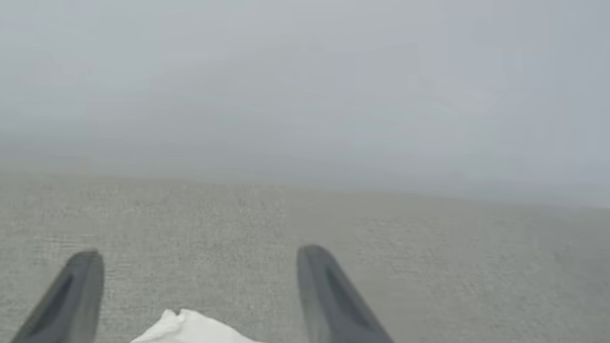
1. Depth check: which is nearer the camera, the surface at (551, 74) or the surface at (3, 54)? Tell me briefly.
The surface at (3, 54), I think.
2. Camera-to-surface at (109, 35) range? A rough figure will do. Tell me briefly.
Roughly 42 centimeters.
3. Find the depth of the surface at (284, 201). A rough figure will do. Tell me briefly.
37 centimeters or so.
